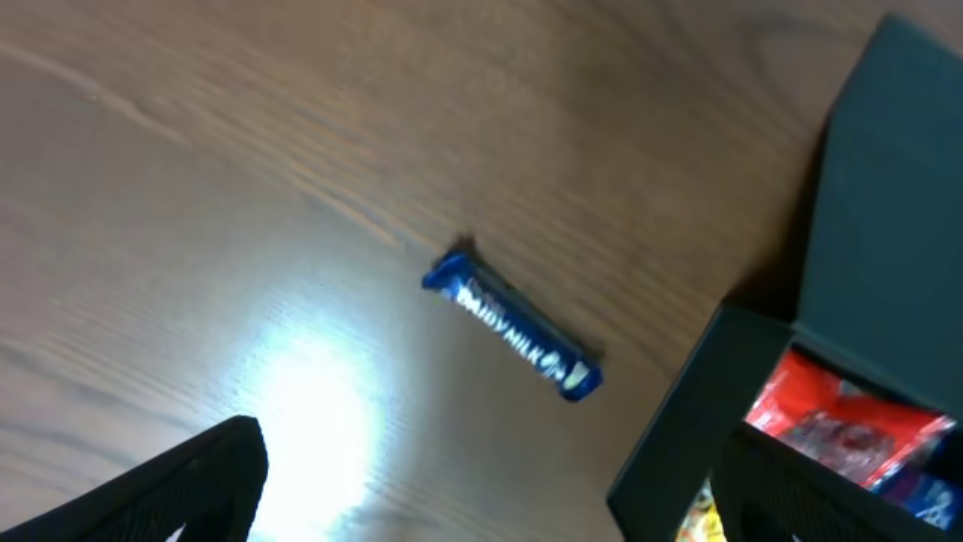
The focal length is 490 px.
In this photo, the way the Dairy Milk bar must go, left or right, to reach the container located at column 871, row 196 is right.
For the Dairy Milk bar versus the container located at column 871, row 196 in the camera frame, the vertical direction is down.
